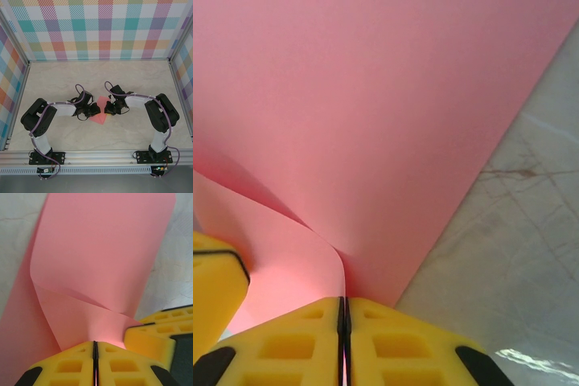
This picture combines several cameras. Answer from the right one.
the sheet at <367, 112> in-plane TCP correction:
right: 0.005 meters; up: 0.058 meters
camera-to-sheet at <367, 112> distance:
0.069 meters
